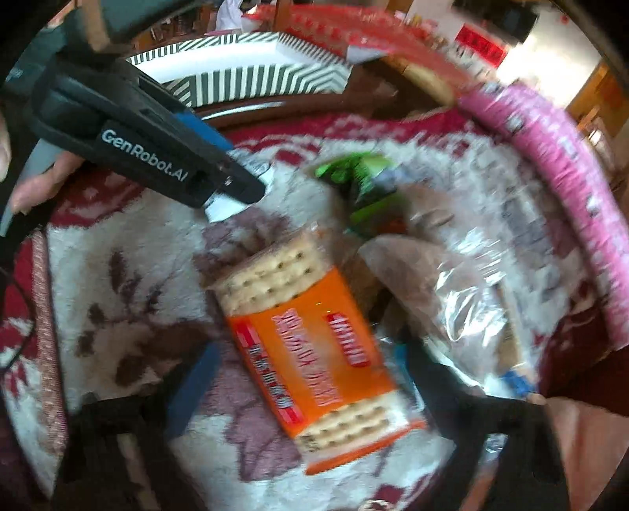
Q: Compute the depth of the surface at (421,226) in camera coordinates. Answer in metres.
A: 0.110 m.
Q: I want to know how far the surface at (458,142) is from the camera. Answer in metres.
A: 0.276 m.
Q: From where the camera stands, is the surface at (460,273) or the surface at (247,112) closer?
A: The surface at (460,273).
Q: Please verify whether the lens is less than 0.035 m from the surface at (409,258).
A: No.
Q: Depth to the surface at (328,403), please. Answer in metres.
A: 0.096 m.
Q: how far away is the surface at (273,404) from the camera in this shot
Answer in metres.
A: 0.101 m.
